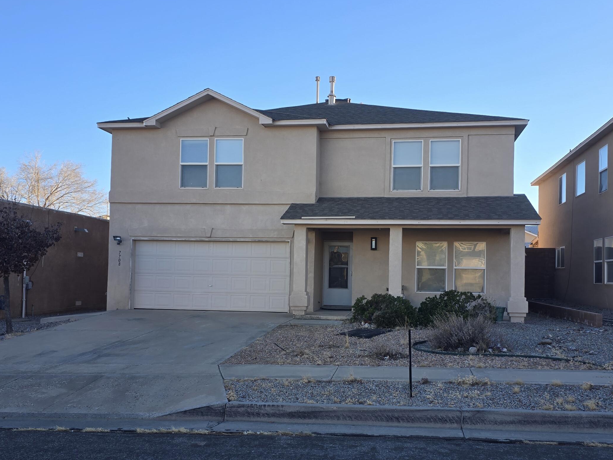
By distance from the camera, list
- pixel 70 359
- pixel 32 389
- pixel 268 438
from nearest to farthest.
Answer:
pixel 268 438 < pixel 32 389 < pixel 70 359

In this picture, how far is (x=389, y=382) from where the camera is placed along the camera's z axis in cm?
860

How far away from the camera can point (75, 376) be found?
9.68m

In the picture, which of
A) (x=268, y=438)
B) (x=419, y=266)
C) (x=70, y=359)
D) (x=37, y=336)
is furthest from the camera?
(x=419, y=266)

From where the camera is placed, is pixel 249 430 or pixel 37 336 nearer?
pixel 249 430

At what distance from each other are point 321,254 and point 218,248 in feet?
9.95

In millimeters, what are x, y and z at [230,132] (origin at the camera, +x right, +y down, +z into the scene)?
(-2204, -2808, 17610)

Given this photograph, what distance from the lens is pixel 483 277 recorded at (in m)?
16.7

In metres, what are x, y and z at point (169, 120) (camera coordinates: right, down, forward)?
(-4.02, -3.19, 17.93)

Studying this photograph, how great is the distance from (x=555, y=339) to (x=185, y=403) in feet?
25.8

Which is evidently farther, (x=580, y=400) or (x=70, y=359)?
(x=70, y=359)

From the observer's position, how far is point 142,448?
6.41 m

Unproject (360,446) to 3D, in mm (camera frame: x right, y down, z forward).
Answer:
(595, 2354, 6369)

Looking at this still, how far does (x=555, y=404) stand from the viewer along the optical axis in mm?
7321

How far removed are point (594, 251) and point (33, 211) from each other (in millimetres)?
18138

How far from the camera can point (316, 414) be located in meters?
7.47

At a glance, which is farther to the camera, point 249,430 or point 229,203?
point 229,203

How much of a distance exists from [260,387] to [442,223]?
27.1 ft

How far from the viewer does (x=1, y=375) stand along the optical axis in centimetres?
996

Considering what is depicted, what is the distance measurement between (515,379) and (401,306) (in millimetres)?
5512

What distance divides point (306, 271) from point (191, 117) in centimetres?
573

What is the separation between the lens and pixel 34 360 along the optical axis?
10975mm

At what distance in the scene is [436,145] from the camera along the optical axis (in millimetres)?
17223
